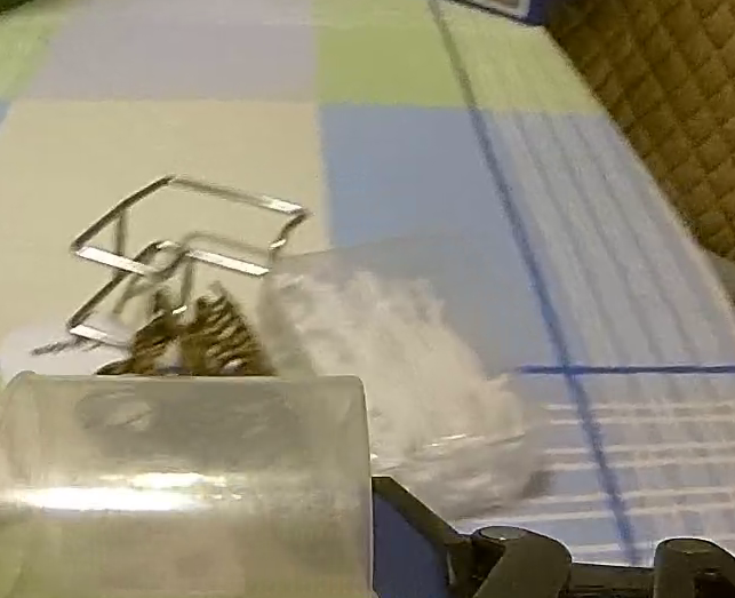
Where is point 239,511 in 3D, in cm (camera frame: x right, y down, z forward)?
(-1.9, 3.3, 12.8)

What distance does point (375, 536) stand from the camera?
13.0 centimetres

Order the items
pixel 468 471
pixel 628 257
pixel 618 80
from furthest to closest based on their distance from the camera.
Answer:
1. pixel 618 80
2. pixel 628 257
3. pixel 468 471

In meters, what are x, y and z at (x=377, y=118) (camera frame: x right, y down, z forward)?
(0.006, -0.084, 0.396)

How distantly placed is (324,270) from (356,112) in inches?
6.24

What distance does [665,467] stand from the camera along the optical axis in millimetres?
252

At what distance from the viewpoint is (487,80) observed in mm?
439

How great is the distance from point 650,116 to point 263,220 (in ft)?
1.518

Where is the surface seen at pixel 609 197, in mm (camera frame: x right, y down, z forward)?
(108, -44, 367)

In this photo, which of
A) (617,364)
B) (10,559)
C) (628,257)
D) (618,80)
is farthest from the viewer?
(618,80)

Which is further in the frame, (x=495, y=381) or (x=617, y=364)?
(x=617, y=364)

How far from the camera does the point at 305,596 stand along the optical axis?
5.12 inches

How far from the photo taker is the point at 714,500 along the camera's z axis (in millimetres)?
243

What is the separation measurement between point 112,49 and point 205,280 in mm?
202

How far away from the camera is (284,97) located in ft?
1.315

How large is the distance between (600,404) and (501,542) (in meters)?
0.179

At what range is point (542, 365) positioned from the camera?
0.280 m

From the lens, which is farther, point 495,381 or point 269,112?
point 269,112

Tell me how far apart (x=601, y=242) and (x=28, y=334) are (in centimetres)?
22.2

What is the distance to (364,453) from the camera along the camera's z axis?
0.453 ft

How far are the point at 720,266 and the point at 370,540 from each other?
673 millimetres

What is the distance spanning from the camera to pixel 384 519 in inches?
5.03

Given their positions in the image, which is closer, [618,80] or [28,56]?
[28,56]
